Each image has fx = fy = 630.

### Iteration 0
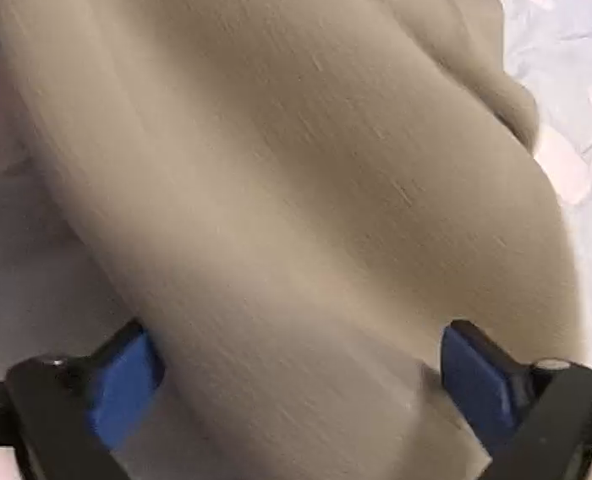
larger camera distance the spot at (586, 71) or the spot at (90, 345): the spot at (586, 71)

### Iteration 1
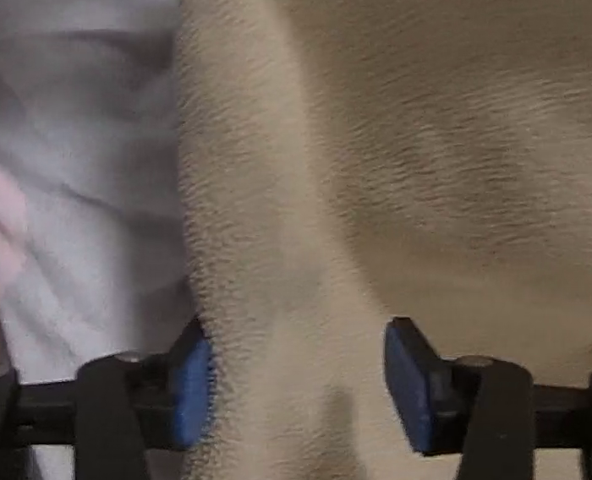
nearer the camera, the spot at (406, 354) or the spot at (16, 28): the spot at (406, 354)
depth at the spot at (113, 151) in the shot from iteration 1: 0.252 m
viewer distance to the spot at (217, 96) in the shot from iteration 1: 0.139 m

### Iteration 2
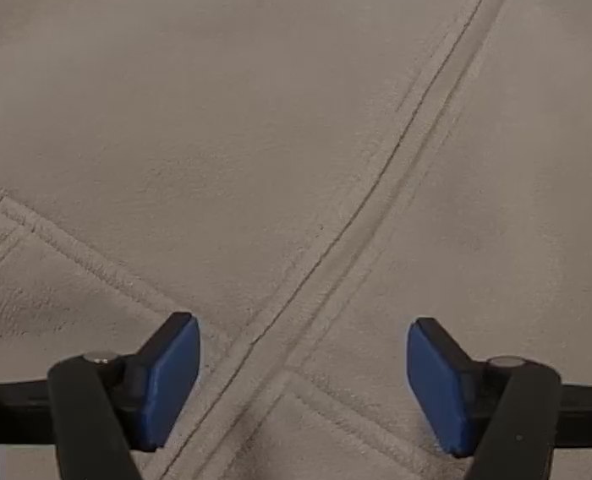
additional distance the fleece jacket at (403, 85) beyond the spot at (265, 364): 0.034 m
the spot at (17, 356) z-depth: 0.231 m

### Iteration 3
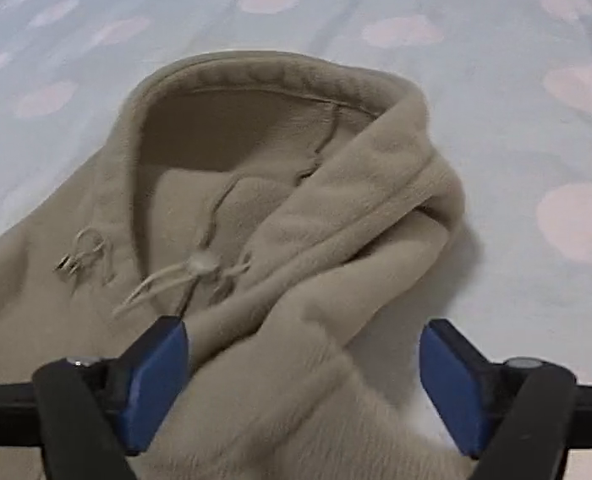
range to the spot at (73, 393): 0.085 m
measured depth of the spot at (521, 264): 0.309 m
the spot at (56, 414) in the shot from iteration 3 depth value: 0.079 m
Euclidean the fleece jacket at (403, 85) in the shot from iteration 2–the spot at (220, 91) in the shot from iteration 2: 0.076 m
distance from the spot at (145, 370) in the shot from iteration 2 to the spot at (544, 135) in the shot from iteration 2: 0.185 m
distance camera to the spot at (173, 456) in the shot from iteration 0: 0.218 m
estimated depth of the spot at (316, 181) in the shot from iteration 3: 0.266 m
